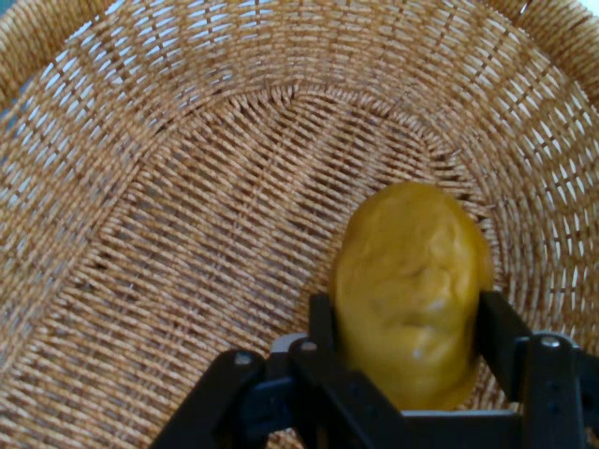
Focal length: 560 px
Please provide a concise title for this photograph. Gripper Around a Yellow Item in a Basket
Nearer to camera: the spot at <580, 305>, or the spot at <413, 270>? the spot at <413, 270>
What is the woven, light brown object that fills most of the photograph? A wicker-style basket
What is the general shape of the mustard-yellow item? A rounded, lumpy oval
